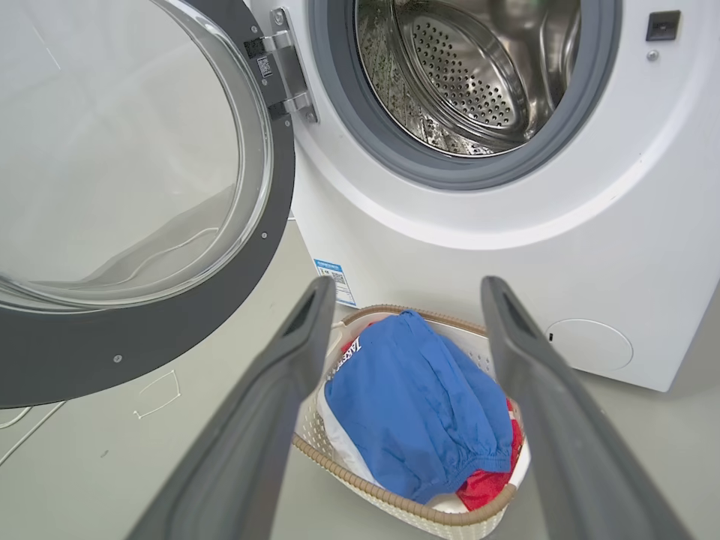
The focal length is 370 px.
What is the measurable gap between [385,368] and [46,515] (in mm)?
621

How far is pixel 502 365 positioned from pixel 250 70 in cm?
48.2

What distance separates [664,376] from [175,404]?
2.715ft

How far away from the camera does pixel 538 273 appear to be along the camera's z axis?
464mm

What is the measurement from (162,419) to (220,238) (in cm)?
44.1

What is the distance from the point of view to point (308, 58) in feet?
1.599

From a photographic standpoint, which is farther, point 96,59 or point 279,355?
point 96,59

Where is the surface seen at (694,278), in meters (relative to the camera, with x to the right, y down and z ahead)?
(0.358, 0.010, 0.356)

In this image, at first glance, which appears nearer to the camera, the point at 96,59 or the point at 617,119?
the point at 617,119

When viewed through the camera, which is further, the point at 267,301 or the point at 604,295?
the point at 267,301

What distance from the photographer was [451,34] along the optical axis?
2.341 ft

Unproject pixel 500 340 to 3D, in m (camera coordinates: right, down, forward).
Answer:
(0.034, 0.017, 0.088)

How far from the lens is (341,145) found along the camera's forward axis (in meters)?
0.546

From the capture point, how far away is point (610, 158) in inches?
13.75

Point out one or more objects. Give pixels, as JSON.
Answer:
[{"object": "door", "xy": [150, 352]}]

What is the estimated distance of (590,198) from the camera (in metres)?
0.381

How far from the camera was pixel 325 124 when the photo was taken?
537mm

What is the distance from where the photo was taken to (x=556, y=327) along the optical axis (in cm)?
50.4
